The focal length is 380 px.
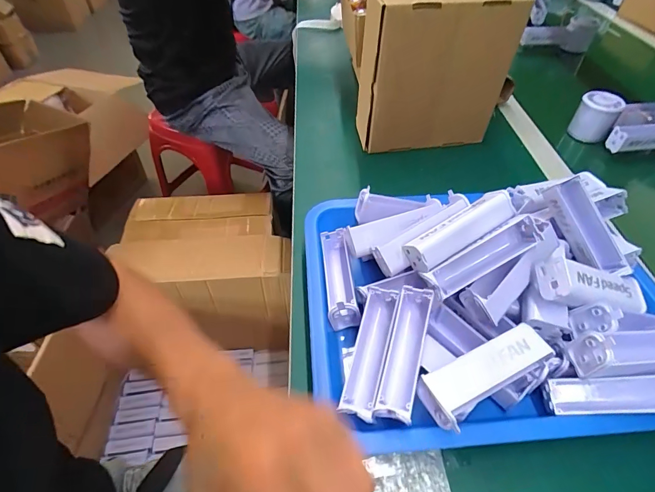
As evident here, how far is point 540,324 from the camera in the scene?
313mm

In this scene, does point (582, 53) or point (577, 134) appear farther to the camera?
point (582, 53)

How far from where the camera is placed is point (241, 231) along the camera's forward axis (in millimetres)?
991

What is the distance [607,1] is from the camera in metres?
1.12

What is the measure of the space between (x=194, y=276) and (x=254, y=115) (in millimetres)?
493

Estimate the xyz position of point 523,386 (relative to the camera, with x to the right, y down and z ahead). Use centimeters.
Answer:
(15.6, 11.2, 29.9)

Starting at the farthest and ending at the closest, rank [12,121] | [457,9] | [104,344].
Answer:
[12,121], [457,9], [104,344]

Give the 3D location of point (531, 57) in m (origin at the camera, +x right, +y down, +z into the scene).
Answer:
(0.472, -0.437, 0.872)

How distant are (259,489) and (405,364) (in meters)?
0.17

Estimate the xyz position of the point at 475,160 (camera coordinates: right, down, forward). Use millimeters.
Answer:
(227, -132, 577)

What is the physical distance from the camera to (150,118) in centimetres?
119.8

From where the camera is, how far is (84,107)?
1.59 metres

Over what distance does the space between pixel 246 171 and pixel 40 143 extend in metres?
0.71

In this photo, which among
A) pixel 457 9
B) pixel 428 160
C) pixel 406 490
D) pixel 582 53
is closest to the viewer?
pixel 406 490

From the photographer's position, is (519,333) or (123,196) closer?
(519,333)

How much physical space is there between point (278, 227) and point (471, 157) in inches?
21.26

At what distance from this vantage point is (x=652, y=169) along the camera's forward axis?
599 millimetres

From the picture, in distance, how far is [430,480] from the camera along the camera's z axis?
27.5cm

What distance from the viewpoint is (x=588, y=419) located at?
274 millimetres

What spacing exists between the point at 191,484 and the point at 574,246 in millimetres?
370

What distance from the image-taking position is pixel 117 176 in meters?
1.48

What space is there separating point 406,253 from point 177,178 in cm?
133.9

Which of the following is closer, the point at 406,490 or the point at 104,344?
the point at 406,490
